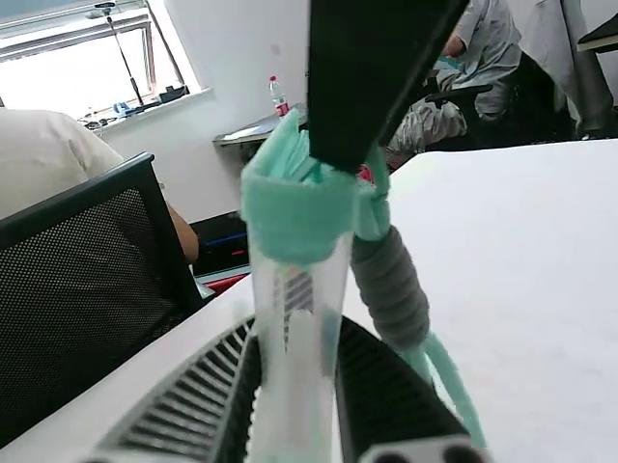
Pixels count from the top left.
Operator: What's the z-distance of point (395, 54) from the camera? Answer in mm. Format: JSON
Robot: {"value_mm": 69}
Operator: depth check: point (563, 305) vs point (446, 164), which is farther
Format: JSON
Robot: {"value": "point (446, 164)"}
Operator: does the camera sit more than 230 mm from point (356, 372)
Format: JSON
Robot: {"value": false}
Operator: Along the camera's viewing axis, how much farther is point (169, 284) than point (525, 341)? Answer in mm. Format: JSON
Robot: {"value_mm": 433}
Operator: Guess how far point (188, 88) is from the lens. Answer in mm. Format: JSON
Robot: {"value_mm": 2675}
